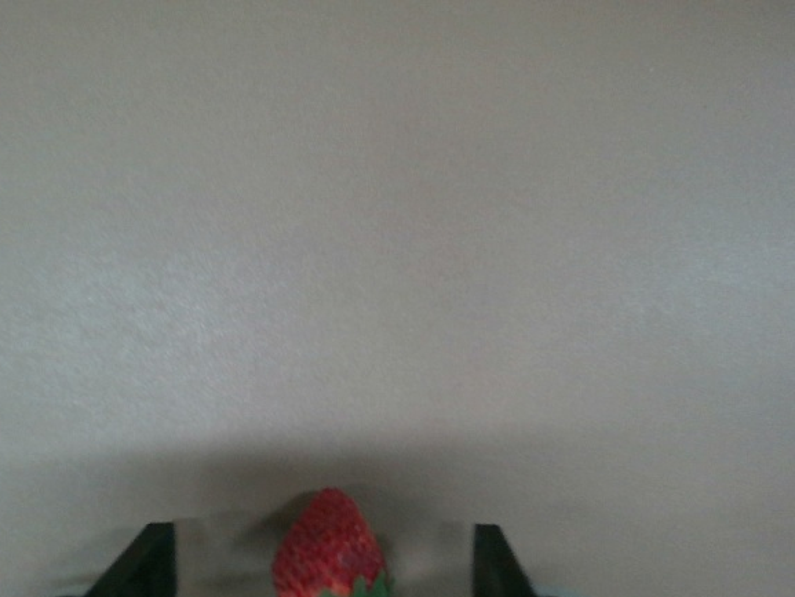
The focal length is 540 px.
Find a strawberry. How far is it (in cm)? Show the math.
Position in the image: (328, 568)
Endpoints: (275, 584), (380, 551)
Span in the image = √((380 - 275)² + (584 - 551)²) = 110 px
True span ≈ 2.9 cm
Depth = focal length × true span / span in the image = 540 × 2.9 / 110 = 14.2 cm
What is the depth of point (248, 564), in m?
0.155
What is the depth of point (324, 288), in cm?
17.2
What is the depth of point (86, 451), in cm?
15.2
